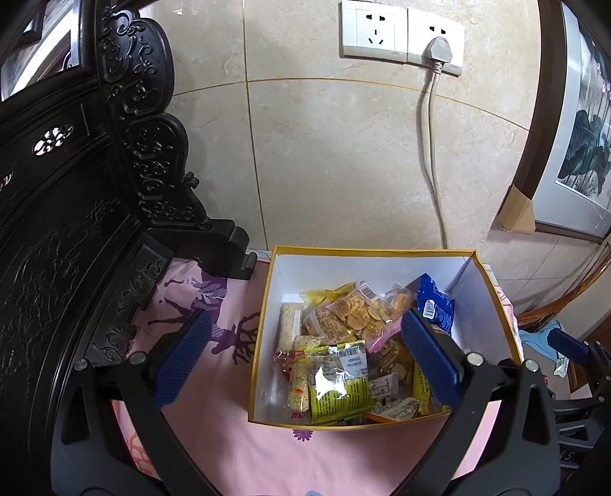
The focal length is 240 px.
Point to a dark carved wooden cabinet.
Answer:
[76,191]

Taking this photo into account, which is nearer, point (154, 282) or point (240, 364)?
point (240, 364)

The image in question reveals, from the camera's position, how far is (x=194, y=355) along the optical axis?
8.9 cm

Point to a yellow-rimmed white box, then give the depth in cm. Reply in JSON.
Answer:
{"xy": [267, 305], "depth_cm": 26.5}

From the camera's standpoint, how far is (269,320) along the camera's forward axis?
0.271 meters

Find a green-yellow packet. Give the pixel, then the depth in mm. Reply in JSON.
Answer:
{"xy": [336, 389], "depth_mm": 228}

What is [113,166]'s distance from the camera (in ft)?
0.842

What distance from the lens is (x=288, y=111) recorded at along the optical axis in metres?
0.293

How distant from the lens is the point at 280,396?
0.273 metres

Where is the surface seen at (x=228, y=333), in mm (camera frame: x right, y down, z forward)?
(-123, 146, 345)

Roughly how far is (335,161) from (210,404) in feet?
1.333

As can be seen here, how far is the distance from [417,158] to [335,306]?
10.02 inches

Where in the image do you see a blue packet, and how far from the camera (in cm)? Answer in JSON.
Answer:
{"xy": [435, 301], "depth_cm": 30.5}

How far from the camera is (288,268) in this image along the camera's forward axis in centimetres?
34.3

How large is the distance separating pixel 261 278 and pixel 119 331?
275mm

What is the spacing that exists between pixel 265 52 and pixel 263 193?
23.4 centimetres

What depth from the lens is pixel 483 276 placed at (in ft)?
0.914

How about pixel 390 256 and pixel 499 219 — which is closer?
pixel 390 256

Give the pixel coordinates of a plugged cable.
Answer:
[432,153]

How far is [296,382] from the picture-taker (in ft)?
0.827

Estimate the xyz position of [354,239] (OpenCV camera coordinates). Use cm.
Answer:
(9.5, -0.6, 44.5)

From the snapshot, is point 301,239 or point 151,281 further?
point 301,239
